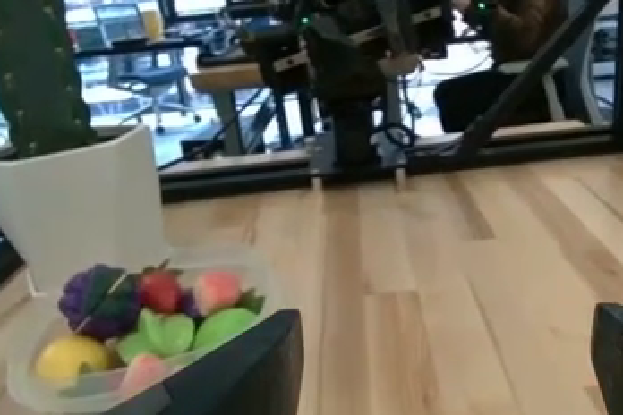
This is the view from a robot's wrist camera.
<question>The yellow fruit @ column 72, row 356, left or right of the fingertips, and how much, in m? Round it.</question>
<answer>0.21m to the left</answer>
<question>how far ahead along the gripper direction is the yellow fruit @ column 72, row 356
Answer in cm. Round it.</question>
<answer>approx. 22cm</answer>
